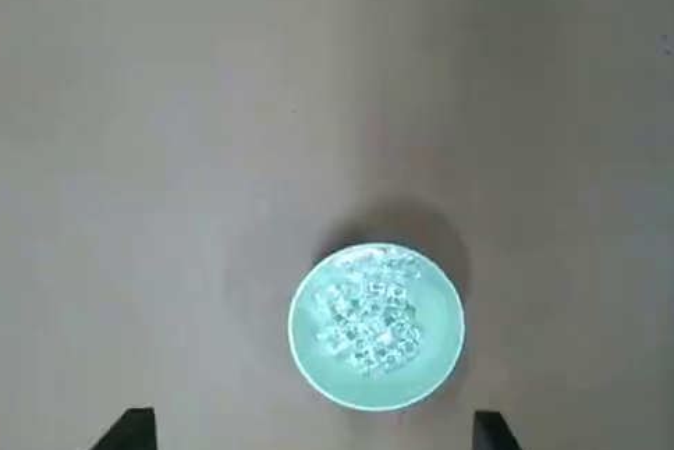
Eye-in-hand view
I need to move sideways to line up with the pale green dish at column 394, row 389, and the move is 0.04m to the right.
In the pointing direction, the distance still to close between the jaws and the pale green dish at column 394, row 389 is 0.27m.
